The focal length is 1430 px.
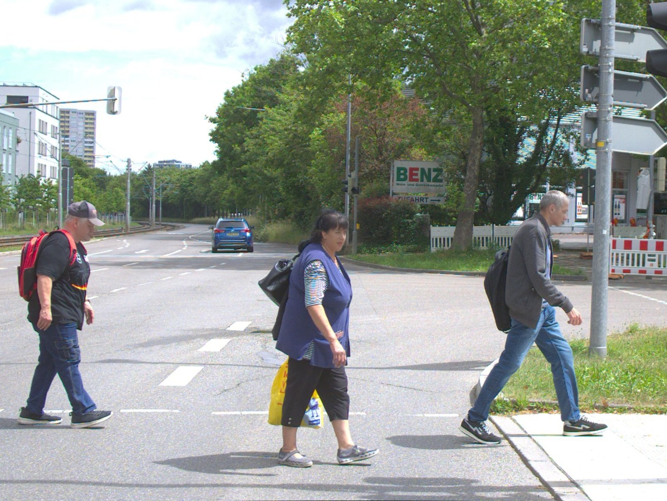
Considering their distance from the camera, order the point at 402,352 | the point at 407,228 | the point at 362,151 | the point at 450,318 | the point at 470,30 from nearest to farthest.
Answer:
the point at 402,352 < the point at 450,318 < the point at 470,30 < the point at 407,228 < the point at 362,151

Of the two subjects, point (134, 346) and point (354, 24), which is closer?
point (134, 346)

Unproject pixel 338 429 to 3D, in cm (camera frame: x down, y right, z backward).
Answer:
(111, 3, -888)

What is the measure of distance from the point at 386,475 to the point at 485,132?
38.6m

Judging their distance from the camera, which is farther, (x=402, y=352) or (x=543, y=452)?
(x=402, y=352)

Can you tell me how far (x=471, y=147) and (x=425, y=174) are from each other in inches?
135

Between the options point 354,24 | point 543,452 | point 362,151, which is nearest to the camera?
point 543,452

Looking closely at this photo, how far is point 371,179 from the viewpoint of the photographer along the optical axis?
58.6 metres

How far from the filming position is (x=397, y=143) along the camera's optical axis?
59.0 meters

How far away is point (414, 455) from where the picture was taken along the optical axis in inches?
371

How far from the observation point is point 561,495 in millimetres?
7925

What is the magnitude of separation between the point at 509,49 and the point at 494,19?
269 inches

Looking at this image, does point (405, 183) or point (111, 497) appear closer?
point (111, 497)

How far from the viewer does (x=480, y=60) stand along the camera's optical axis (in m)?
45.3

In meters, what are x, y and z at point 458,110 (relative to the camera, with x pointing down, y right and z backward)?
(-4.84, 4.36, -49.66)

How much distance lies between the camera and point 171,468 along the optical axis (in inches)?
353

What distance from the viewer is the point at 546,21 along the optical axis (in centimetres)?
3904

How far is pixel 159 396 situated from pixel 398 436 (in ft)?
8.58

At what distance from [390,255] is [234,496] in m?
41.0

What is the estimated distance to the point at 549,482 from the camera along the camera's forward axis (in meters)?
8.43

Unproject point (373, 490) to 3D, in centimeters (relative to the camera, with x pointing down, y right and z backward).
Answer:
(136, 23, -815)

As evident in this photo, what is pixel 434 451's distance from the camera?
958cm

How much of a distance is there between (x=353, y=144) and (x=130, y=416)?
49288 mm
